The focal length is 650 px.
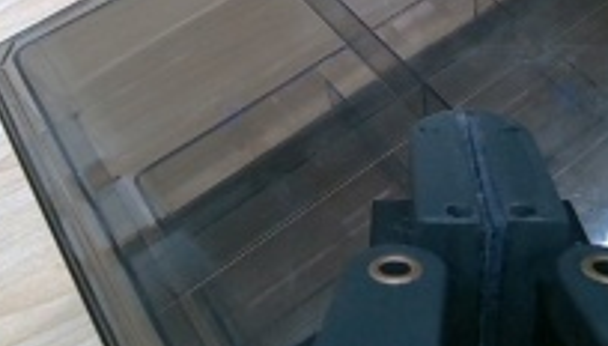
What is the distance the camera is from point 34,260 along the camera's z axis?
0.25 metres

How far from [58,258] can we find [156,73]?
0.10 meters

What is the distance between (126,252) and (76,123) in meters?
0.05

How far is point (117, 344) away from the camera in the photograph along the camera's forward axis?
4.62 inches

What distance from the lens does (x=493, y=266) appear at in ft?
0.27

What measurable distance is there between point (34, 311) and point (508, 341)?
19.8 centimetres

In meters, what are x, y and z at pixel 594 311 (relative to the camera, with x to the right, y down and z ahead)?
(0.029, 0.014, 0.062)

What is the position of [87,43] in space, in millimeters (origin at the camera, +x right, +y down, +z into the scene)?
(-52, -32, 165)

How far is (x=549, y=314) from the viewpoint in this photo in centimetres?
7.3

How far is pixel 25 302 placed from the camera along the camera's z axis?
0.794 feet

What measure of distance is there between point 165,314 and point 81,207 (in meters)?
0.03

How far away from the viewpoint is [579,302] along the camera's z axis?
0.06 m

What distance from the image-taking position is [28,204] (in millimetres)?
262

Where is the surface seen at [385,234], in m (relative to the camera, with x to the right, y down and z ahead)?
(0.011, 0.008, 0.087)

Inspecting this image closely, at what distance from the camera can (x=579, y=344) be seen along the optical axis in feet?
0.21

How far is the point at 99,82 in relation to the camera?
171 millimetres
